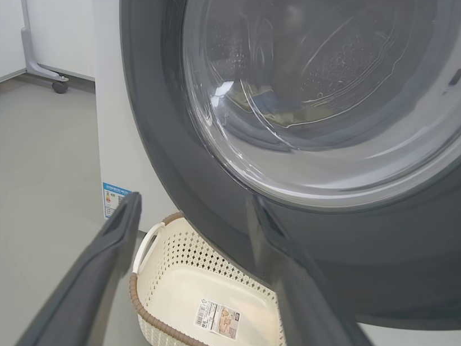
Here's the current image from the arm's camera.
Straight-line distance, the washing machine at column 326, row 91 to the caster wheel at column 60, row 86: 109.4 cm.
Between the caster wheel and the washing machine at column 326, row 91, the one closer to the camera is the washing machine.
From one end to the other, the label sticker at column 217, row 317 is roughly 8.0 cm.
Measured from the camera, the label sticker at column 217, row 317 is 51.2 cm away.
